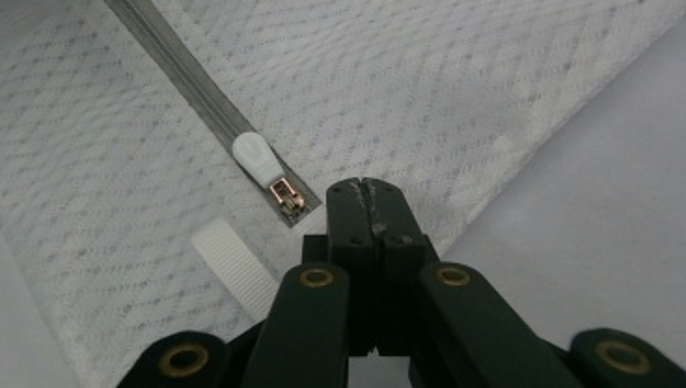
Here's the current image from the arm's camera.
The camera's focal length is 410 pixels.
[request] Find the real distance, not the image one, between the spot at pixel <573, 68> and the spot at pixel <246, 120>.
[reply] 10.2 cm.
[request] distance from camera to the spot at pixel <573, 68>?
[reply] 12.1 cm.
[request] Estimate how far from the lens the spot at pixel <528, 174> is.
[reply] 11.3 cm.
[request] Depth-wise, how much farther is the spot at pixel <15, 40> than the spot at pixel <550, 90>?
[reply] 5.0 cm.
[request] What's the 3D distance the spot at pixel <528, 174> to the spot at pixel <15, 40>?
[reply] 20.8 cm.
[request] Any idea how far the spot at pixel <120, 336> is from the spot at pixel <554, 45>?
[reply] 15.3 cm.
